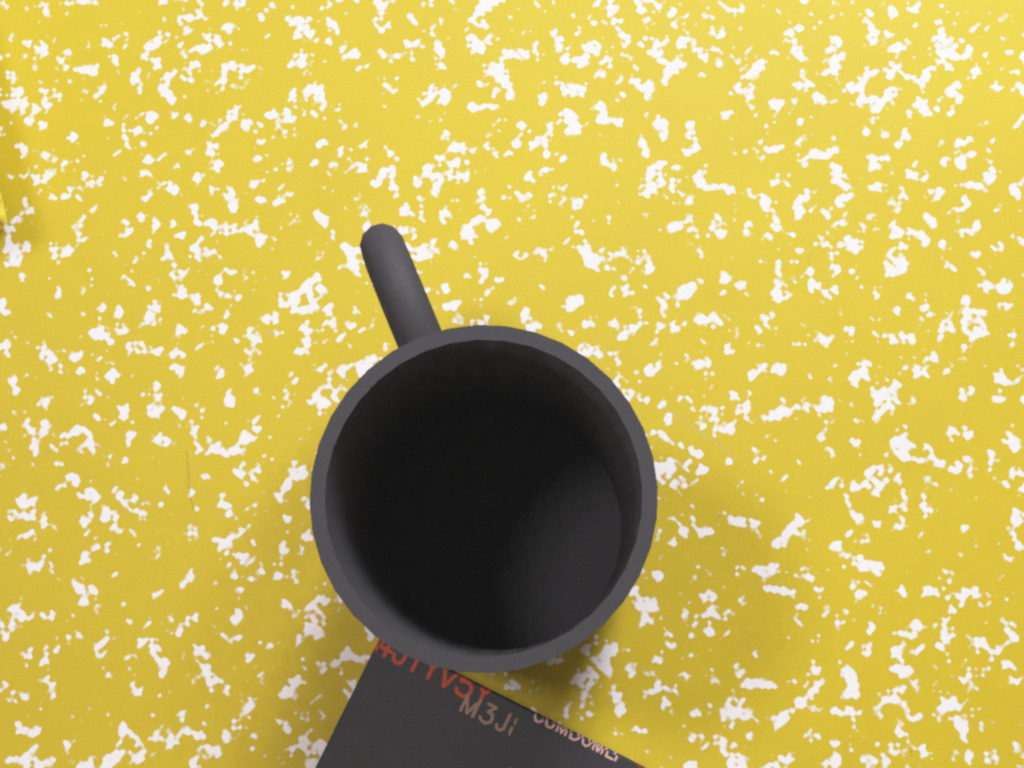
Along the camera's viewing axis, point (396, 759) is 34.0 cm out.
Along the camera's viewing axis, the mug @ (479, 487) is 35.7 cm out.
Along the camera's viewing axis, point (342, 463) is 28.4 cm out.
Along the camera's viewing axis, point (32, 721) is 35.4 cm out.
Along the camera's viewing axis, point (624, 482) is 31.6 cm out.
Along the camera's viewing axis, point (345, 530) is 29.1 cm out.
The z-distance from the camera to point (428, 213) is 37.5 cm.
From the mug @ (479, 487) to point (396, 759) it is 7.1 cm.
